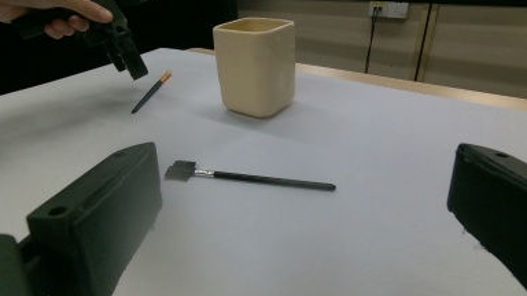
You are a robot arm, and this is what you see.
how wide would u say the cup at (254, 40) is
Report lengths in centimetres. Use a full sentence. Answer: A grasp on the cup at (254, 40) requires a jaw opening of about 9.8 centimetres.
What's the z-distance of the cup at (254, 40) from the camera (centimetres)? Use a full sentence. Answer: Seen from the camera, the cup at (254, 40) lies at a depth of 33.0 centimetres.
